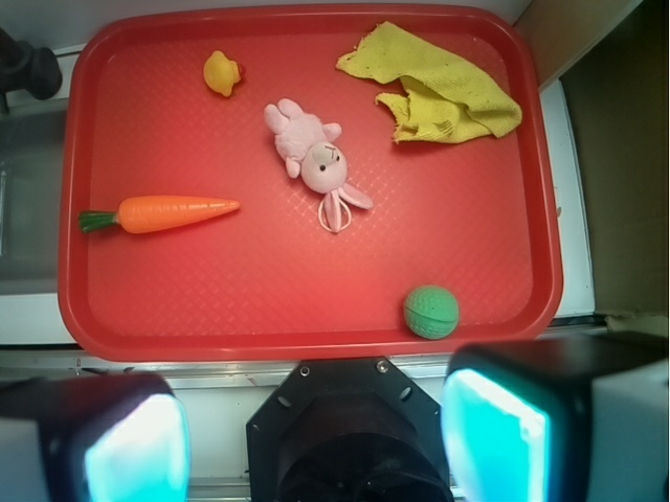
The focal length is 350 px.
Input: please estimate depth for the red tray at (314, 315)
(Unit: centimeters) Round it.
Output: Maybe 28 cm.
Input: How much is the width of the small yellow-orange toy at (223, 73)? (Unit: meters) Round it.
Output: About 0.03 m, judging by the image.
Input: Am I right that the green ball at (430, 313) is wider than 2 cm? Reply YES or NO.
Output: YES
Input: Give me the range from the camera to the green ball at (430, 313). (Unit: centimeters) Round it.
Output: Roughly 26 cm.
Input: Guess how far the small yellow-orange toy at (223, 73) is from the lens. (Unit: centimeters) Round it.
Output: The small yellow-orange toy at (223, 73) sits about 28 cm away.
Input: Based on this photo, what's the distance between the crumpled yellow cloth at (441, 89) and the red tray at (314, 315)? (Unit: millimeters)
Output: I get 215 mm.
